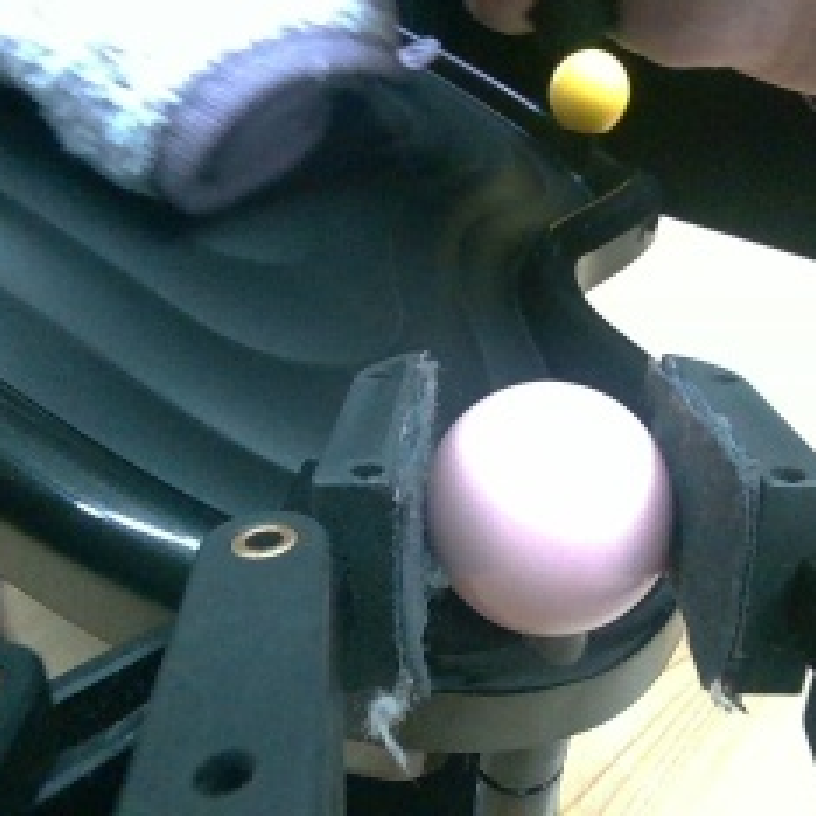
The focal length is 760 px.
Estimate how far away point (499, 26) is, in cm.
19.2
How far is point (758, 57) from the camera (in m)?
0.175
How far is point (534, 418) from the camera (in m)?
0.090
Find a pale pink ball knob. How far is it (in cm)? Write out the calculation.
Pixel: (548, 492)
Edge pixels: (549, 383), (549, 635)
Span in pixels = 635 - 383 = 252 px
Real span ≈ 3.0 cm
Distance = focal length × real span / span in pixels = 760 × 3.0 / 252 = 9.0 cm
